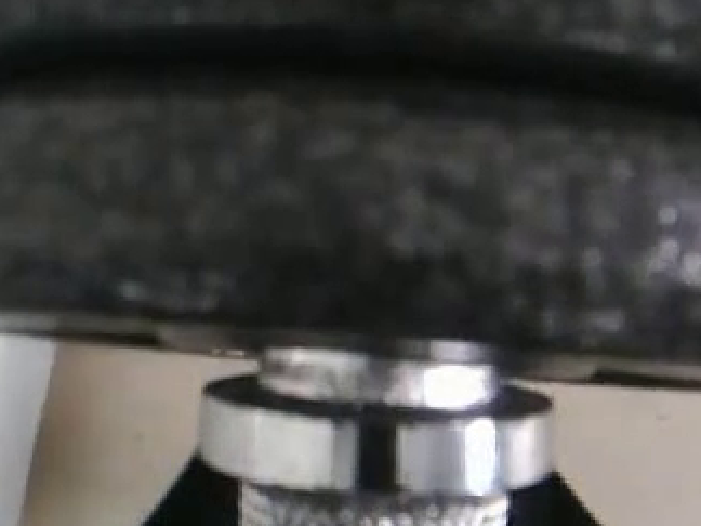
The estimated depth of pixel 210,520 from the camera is 85 millimetres.
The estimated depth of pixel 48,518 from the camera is 156 millimetres.
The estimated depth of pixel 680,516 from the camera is 147 millimetres.
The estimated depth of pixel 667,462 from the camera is 147 millimetres.
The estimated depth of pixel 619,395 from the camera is 147 millimetres.
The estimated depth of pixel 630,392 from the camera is 147 millimetres.
